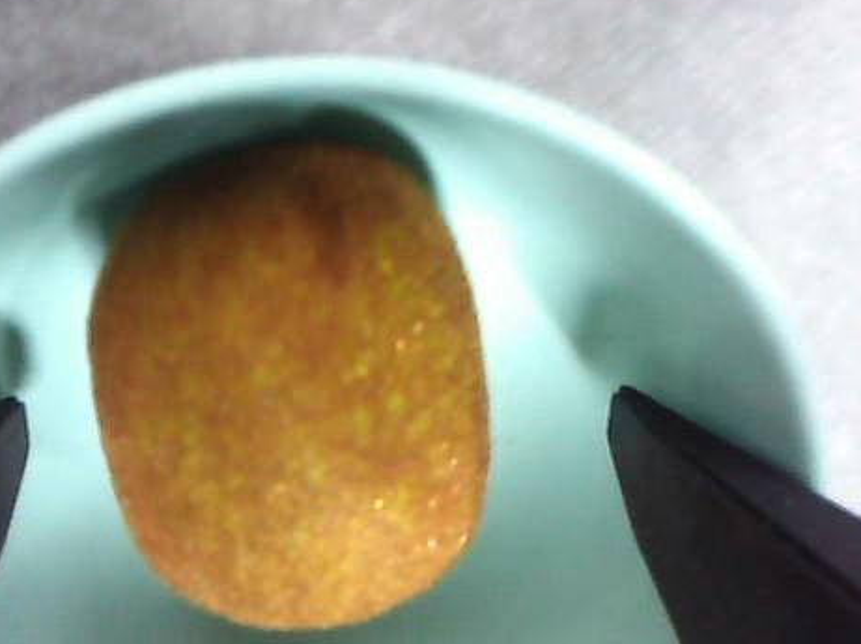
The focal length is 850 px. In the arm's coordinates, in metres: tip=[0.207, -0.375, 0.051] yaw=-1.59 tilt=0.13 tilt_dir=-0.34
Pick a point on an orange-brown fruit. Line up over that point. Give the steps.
Orange-brown fruit: pixel (288, 379)
Spot straight below the gripper: (329, 415)
Gap right in the image ≈ -0.006 m
Gap up in the image ≈ 0.014 m
Image right, in the arm's axes = (cos(yaw), sin(yaw)) = (cos(-1.59), sin(-1.59)) = (-0.019, -1.000)
Image up, in the arm's axes = (-sin(yaw), cos(yaw)) = (1.000, -0.019)
Move = gap right × image right + gap up × image up = -0.006 × (-0.019, -1.000) + 0.014 × (1.000, -0.019) = (0.014, 0.006) m
Target = tip + move = (0.207, -0.375) + (0.014, 0.006) = (0.221, -0.369) m
Length of the move = √(0.014² + 0.006²) = 0.015 m
Lined up to begin with (within 0.02 m)? 0.015 < 0.02, so yes
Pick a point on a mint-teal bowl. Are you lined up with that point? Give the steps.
Mint-teal bowl: pixel (645, 191)
Spot straight below the gripper: (329, 415)
Gap right in the image ≈ 0.045 m
Gap up in the image ≈ 0.032 m
Image right, in the arm's axes = (cos(yaw), sin(yaw)) = (cos(-1.59), sin(-1.59)) = (-0.019, -1.000)
Image up, in the arm's axes = (-sin(yaw), cos(yaw)) = (1.000, -0.019)
Move = gap right × image right + gap up × image up = 0.045 × (-0.019, -1.000) + 0.032 × (1.000, -0.019) = (0.031, -0.046) m
Target = tip + move = (0.207, -0.375) + (0.031, -0.046) = (0.238, -0.421) m
Length of the move = √(0.031² + (-0.046)²) = 0.055 m
Lined up (within 0.02 m)? 0.055 ≥ 0.02, so no
